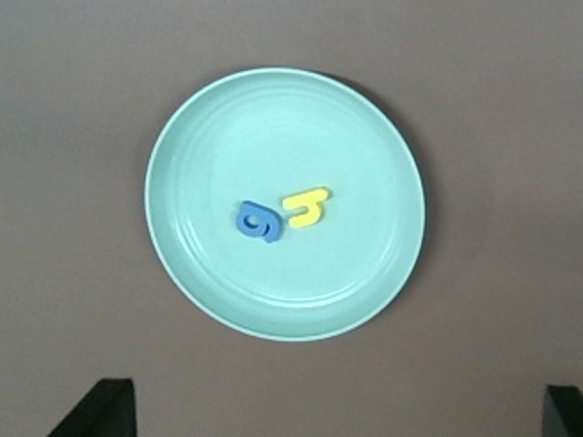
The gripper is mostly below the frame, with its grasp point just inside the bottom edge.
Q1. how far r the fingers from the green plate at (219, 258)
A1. 37.0 cm

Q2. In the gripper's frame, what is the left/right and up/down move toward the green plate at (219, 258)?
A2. left by 11.4 cm, then down by 4.3 cm

